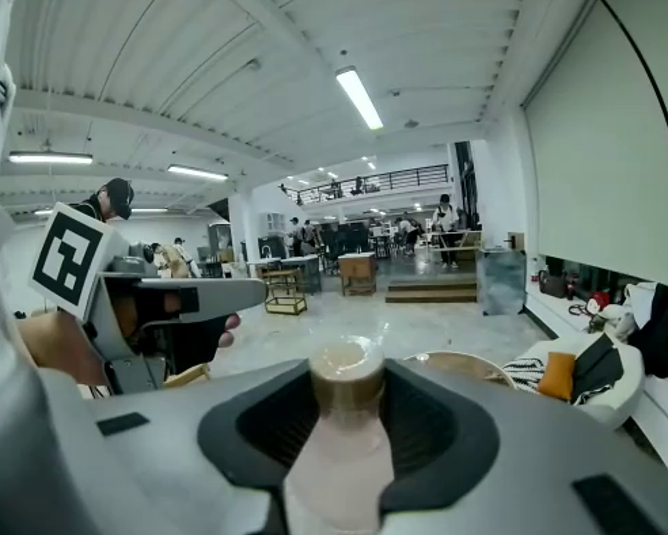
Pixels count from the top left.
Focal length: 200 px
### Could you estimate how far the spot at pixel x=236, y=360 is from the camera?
1.95 m.

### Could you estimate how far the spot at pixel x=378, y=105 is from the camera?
2.20 m.

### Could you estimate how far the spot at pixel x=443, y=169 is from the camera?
4.85 m.

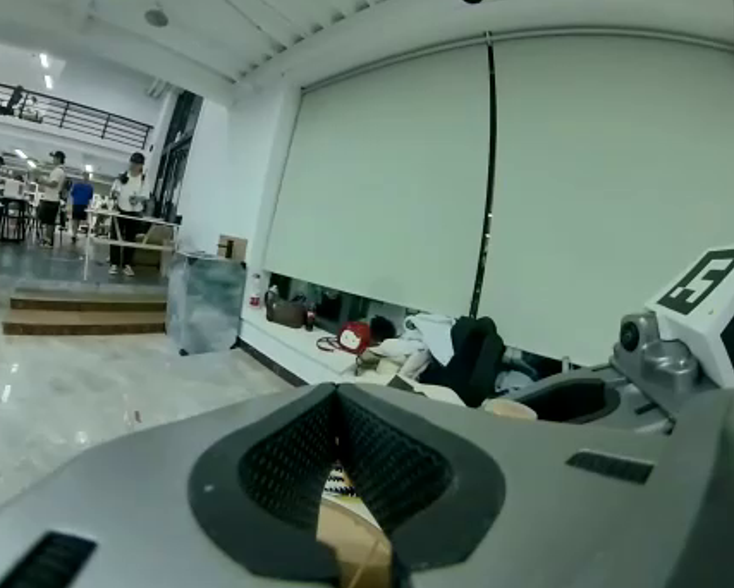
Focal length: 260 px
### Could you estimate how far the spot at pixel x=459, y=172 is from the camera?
1.37 m.

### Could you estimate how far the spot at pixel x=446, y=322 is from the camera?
1.33 m.

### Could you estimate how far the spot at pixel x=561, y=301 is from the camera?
1.15 m.

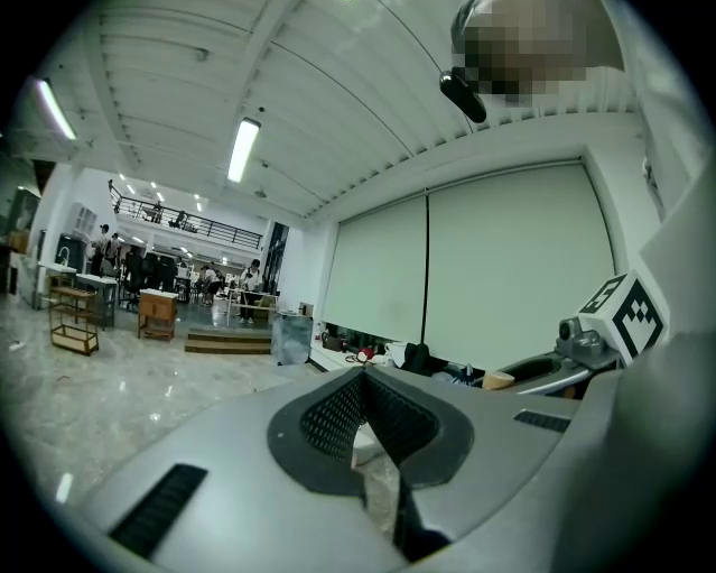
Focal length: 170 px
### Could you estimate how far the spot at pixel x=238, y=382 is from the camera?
1.53 m.

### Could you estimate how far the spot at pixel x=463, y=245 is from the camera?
1.44 m.

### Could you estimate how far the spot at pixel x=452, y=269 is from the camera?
1.50 m.

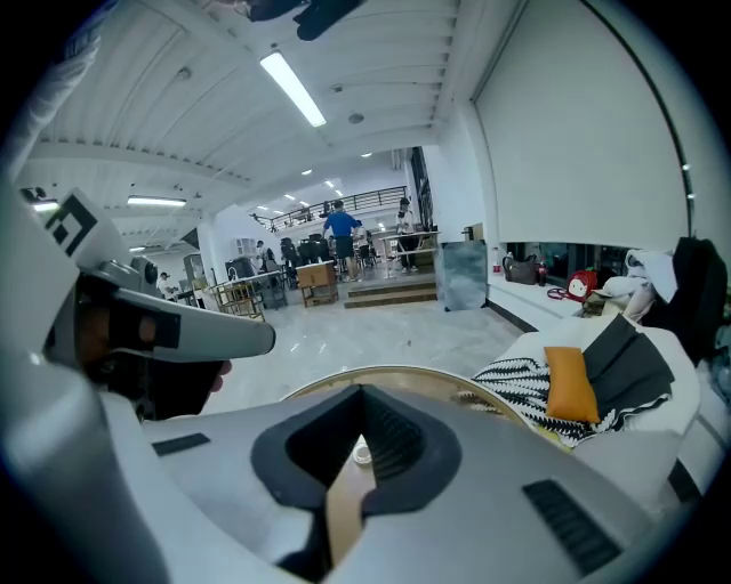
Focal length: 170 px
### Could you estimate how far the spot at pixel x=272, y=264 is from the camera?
3.75 m.

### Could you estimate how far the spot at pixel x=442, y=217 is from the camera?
2.98 m.

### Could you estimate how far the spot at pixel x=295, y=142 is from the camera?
2.11 m.

